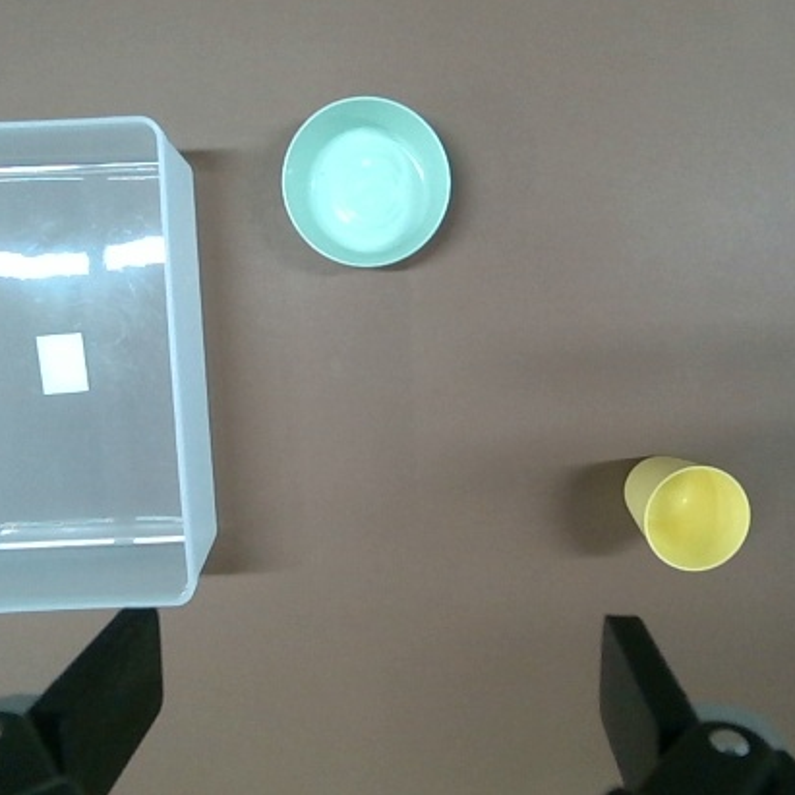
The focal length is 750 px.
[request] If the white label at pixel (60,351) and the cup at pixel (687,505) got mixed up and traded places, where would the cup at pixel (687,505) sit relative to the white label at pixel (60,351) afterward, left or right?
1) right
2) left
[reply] 2
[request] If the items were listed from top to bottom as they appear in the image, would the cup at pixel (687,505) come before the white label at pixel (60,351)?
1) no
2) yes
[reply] 1
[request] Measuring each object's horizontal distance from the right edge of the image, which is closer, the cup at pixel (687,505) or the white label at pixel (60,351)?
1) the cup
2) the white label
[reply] 1
